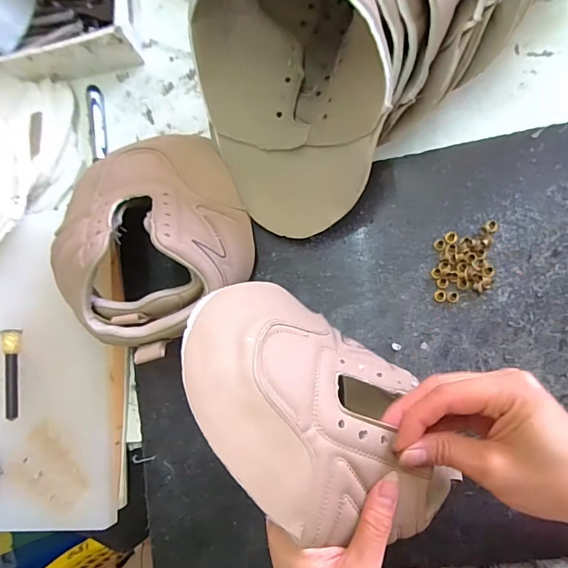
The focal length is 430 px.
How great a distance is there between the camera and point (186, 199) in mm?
369

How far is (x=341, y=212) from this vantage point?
358mm

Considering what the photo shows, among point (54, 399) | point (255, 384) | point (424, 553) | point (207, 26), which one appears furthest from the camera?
point (54, 399)

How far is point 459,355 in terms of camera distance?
13.62 inches

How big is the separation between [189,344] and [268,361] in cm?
4.2

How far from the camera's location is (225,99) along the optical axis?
1.282 ft

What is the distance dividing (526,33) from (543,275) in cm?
22.2

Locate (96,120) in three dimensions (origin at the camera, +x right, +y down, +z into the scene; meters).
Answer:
(-0.183, -0.157, 0.464)

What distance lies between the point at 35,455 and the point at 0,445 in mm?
39

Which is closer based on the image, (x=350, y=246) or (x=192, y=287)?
(x=192, y=287)

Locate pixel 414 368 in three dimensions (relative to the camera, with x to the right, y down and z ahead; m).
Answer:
(0.110, 0.072, 0.351)

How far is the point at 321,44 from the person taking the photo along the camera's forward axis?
402 millimetres

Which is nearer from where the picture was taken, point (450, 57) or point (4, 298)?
point (450, 57)

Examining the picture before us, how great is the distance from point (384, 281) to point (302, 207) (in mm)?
94

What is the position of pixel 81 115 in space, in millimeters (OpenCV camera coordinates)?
(-202, -165, 475)

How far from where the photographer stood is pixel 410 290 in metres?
0.364

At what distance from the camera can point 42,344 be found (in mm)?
423

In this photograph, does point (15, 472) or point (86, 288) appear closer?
point (86, 288)

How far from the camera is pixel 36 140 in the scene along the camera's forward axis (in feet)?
1.489

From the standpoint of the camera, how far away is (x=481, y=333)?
345 mm

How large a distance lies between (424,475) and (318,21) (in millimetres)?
371

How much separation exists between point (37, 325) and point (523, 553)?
0.473 metres

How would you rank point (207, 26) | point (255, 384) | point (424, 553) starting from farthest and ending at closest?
point (207, 26)
point (424, 553)
point (255, 384)
